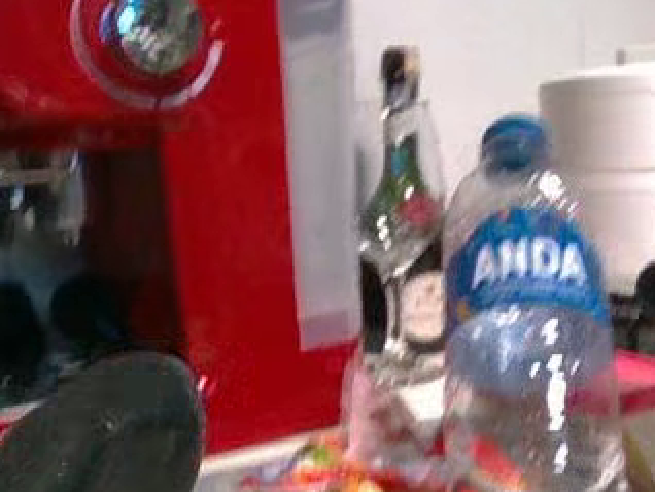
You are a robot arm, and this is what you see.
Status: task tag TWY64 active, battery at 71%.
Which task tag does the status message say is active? The active task tag is TWY64.
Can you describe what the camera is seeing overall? The view is a blurry, cluttered surface with a large red appliance on the left and a clear plastic bottle on the right. Behind the plastic bottle are a darker glass bottle, a clear stemmed glass and some white rounded items. A dark rounded object sticks up at the bottom left.
Where along the depth axis is the blue-capped bottle at (542, 414), counting from the camera? [cm] Number only. 25.1
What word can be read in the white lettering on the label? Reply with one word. ANDA
When you look at this photo, can you tell me which of the two, the surface at (608, 470) or the surface at (101, 103), is positioned farther away from the camera that took it? surface at (101, 103)
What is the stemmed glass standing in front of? The stemmed glass is standing in front of a dark green bottle.
